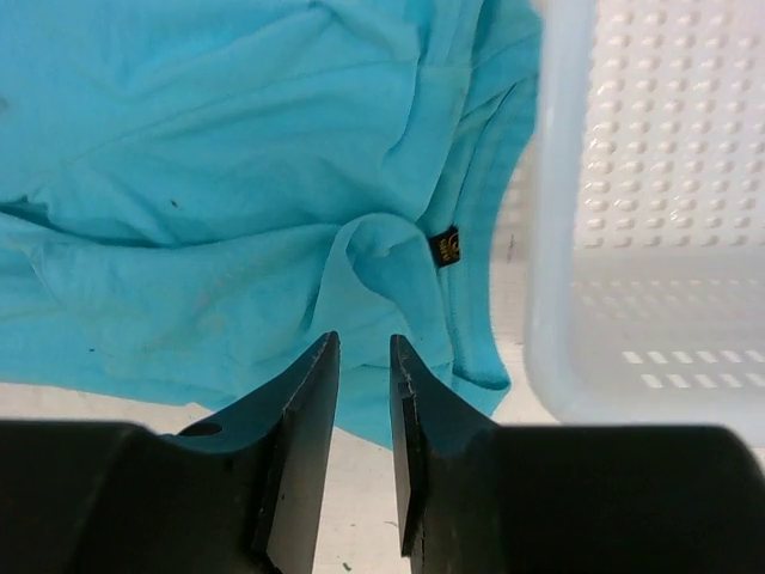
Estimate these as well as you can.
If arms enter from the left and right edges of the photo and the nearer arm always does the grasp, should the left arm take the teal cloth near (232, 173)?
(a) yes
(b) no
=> (a) yes
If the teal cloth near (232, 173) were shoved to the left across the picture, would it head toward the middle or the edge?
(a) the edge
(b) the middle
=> (a) the edge
